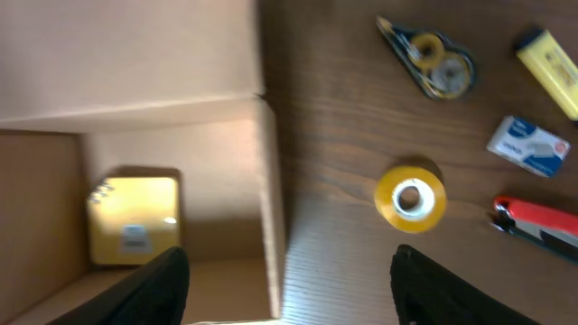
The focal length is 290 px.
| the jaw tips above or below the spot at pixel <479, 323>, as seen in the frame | Above. |
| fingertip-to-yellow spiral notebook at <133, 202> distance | 0.217 m. |
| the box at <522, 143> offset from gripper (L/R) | Right 0.197 m. |
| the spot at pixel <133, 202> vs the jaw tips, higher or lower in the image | Higher. |
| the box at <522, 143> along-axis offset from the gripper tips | 0.157 m. |
